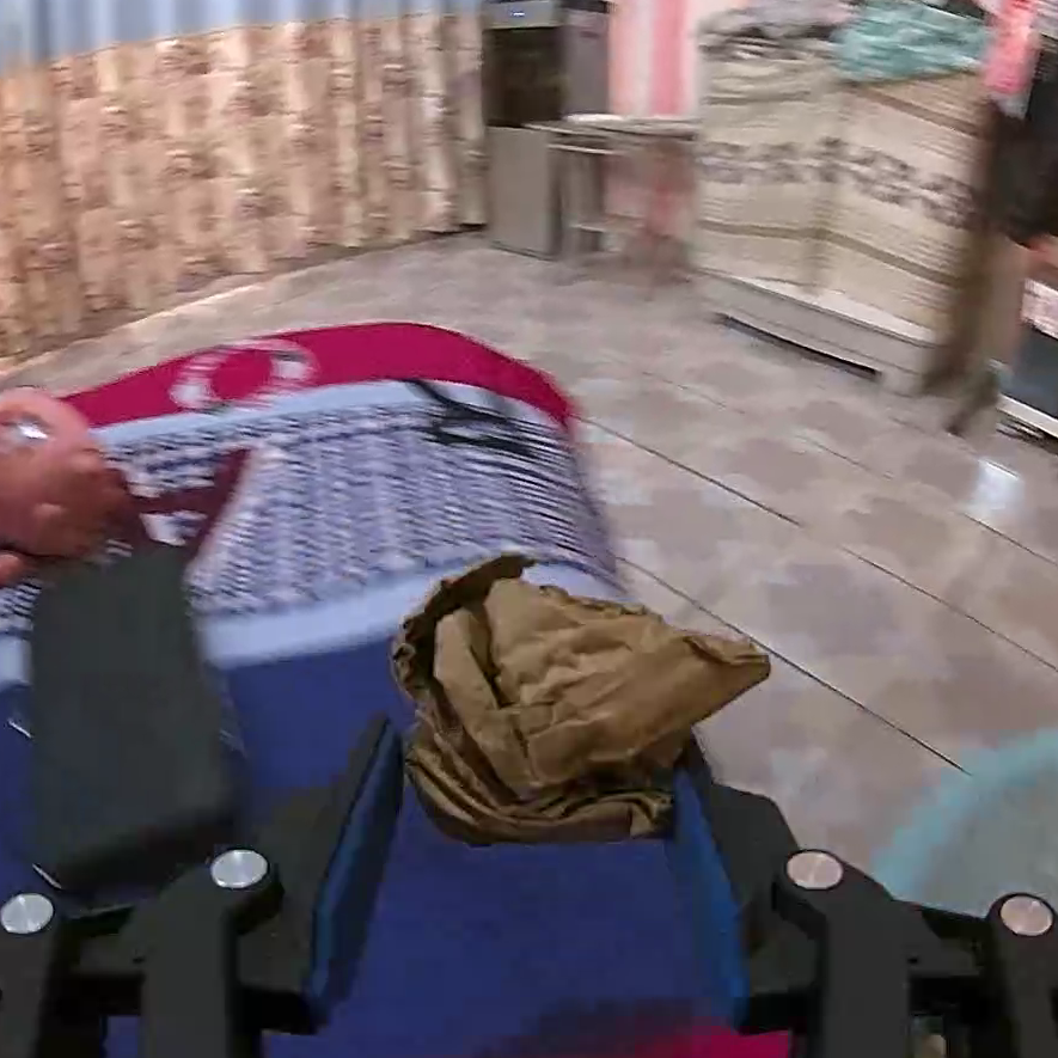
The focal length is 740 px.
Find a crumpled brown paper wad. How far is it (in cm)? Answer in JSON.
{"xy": [555, 697], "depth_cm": 10.7}
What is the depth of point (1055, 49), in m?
0.963
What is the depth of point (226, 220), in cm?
224.8
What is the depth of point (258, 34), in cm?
193.2
